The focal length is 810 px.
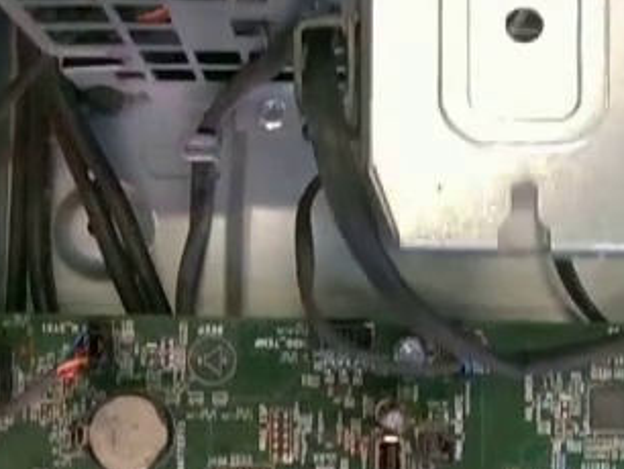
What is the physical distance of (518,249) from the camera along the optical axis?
0.128m

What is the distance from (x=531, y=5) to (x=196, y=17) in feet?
0.249

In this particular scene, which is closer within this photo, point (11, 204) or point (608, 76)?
point (608, 76)

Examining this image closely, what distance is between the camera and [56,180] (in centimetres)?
22.8

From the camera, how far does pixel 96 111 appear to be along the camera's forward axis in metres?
0.229

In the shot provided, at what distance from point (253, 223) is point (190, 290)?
0.083ft

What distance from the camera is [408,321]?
0.520 ft

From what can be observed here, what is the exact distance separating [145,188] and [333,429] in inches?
3.34

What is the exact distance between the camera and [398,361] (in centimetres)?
20.5

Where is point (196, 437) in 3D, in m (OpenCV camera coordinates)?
(-0.030, 0.052, 0.203)

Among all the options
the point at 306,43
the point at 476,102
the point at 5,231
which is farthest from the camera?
the point at 5,231

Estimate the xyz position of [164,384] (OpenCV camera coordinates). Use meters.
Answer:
(-0.038, 0.039, 0.205)

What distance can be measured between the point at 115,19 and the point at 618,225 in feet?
0.370

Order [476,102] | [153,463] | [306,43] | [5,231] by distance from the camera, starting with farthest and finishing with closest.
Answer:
[5,231], [153,463], [306,43], [476,102]

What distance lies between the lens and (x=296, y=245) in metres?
0.212

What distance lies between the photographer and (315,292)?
0.721 ft

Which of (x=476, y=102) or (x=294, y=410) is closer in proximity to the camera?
(x=476, y=102)

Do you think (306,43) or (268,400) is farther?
(268,400)

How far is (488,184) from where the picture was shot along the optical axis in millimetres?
128

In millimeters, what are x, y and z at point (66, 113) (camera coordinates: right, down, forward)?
(-65, -32, 217)

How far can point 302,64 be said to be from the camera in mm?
151

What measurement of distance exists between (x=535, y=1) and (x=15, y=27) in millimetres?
144

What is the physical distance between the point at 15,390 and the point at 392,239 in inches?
4.87
